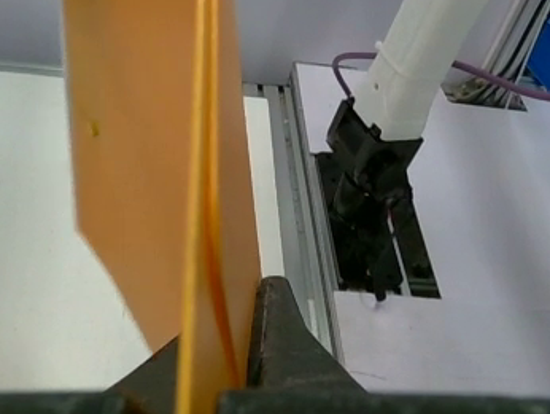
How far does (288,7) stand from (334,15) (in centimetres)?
6.6

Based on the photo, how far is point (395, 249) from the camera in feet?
2.267

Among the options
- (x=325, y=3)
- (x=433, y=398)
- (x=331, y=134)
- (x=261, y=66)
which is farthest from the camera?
(x=261, y=66)

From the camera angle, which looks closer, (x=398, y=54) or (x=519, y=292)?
(x=398, y=54)

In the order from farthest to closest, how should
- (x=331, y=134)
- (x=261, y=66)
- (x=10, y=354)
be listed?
(x=261, y=66), (x=331, y=134), (x=10, y=354)

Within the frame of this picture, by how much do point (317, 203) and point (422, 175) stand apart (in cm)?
16.3

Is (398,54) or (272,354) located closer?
(272,354)

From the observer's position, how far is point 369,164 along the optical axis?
60.7 cm

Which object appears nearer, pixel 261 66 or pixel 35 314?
pixel 35 314

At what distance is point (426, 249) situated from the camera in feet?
2.313

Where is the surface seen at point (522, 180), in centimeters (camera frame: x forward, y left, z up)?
(82.4, -32.8, 3.5)

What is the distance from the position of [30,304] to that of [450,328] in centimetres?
40.7

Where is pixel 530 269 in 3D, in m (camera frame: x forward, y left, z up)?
(0.714, -0.295, -0.073)

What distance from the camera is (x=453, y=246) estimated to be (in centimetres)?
71.7

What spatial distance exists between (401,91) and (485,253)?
10.29 inches

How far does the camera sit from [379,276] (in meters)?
0.653

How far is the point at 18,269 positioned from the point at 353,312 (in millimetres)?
325

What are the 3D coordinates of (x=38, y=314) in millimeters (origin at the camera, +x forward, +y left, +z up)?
(560, 212, -97)

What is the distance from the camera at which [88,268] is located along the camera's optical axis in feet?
1.980

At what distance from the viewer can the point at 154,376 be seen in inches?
3.36

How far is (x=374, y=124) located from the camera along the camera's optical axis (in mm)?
588

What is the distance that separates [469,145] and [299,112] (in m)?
0.239

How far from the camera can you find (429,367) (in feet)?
1.947
